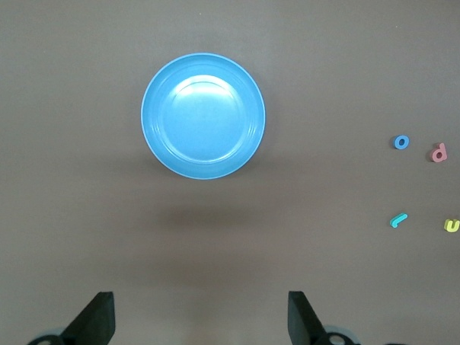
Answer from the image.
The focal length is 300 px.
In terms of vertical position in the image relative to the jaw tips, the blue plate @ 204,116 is further up.
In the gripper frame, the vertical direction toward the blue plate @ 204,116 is up.
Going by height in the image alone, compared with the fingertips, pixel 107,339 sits lower.
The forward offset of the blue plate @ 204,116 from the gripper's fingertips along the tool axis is 33.7cm.
